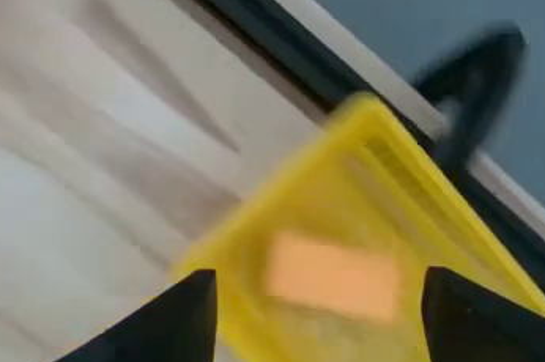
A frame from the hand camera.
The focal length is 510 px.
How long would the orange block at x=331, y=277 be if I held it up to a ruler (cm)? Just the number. 6.4
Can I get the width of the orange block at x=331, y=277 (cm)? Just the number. 2.9
